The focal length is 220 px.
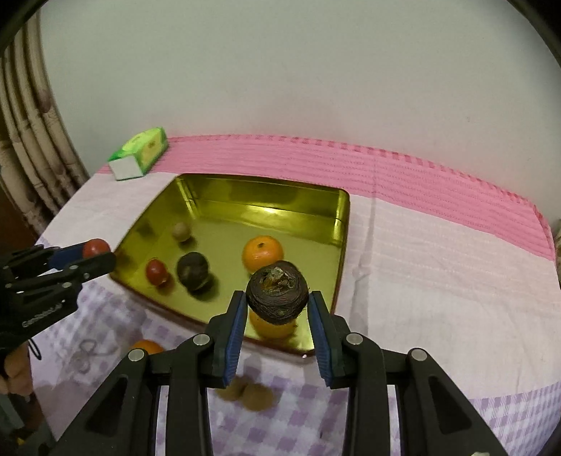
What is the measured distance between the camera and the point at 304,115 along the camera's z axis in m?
0.394

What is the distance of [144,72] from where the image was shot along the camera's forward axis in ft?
1.278

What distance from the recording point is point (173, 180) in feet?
0.916

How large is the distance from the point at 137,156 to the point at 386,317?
0.497 m

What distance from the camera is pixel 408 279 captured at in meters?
0.206

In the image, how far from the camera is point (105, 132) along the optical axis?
0.575 m

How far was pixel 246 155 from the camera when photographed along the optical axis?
0.401 metres

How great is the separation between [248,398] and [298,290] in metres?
0.101

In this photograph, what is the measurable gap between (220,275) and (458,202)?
0.378 meters

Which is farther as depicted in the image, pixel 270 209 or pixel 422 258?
pixel 270 209

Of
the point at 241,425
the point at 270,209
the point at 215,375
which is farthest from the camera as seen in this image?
the point at 270,209

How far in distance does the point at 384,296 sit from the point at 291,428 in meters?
0.150

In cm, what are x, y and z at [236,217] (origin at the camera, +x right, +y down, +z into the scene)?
(-5.8, -1.4, 28.7)

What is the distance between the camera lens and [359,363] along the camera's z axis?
6.1 centimetres

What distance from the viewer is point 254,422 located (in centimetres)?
12.7

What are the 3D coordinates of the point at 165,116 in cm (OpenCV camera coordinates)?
(-30.2, -30.2, 48.0)

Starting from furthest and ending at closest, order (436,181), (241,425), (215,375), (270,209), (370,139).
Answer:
(370,139) → (436,181) → (270,209) → (241,425) → (215,375)

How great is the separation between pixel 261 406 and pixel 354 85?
461 mm

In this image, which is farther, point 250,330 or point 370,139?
point 370,139

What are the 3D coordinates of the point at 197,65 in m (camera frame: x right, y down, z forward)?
(-0.177, -0.360, 0.364)

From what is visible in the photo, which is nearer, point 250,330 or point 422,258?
point 250,330

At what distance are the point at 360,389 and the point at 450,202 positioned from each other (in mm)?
358

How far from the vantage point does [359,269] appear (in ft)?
0.725
